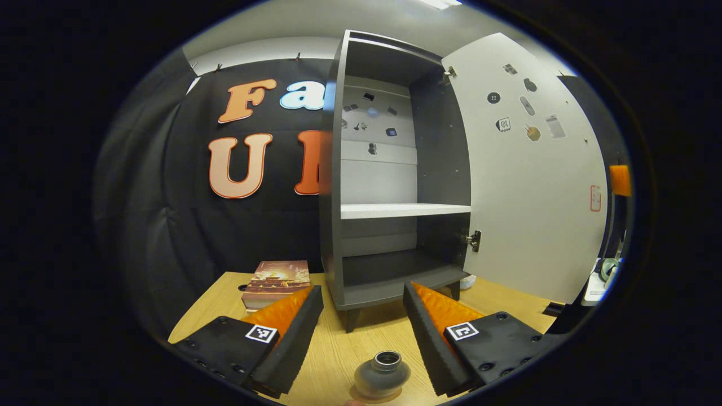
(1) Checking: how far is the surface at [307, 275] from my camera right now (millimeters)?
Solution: approx. 458 mm
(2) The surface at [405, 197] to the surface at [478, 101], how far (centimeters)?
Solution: approx. 45.8 cm
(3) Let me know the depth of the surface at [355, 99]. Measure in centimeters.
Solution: approx. 58.9 cm
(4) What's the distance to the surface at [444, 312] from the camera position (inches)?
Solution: approx. 3.5 in
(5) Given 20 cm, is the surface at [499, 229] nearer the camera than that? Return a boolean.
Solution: false
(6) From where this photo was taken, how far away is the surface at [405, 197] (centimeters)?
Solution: approx. 65.4 cm
